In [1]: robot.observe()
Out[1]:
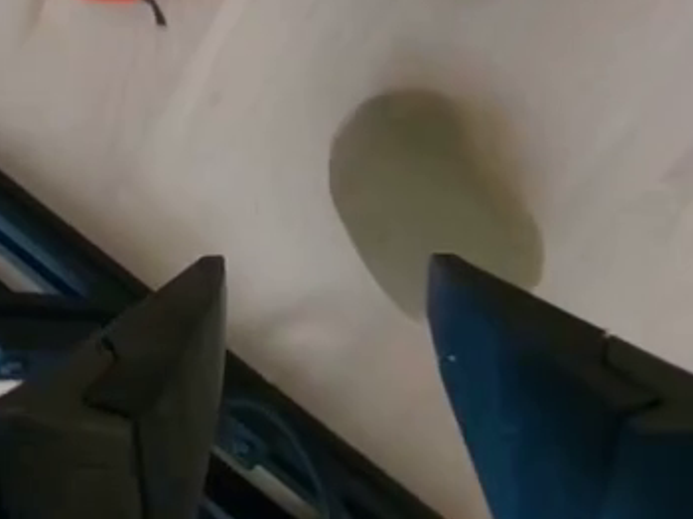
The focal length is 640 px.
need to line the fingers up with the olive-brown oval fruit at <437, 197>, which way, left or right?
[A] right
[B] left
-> [A] right
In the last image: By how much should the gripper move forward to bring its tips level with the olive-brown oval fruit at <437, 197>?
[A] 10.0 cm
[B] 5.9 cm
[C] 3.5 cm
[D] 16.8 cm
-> [A] 10.0 cm
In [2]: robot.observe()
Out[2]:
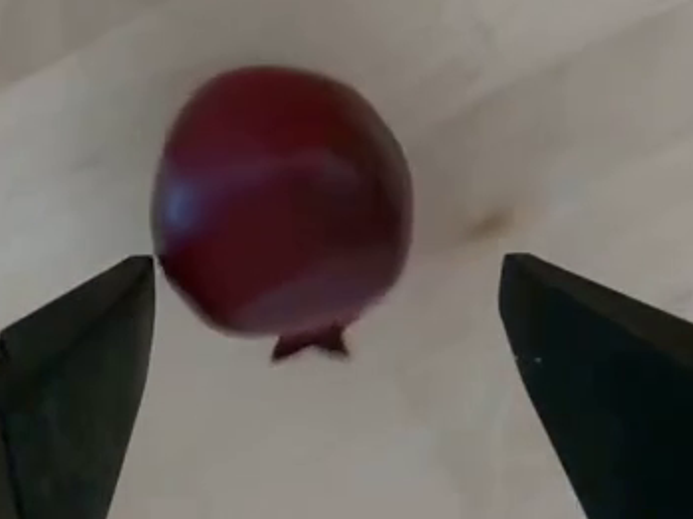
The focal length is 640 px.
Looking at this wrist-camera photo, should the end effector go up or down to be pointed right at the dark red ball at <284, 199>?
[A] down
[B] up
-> [B] up
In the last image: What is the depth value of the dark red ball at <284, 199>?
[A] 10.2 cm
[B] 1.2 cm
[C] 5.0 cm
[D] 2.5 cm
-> [A] 10.2 cm
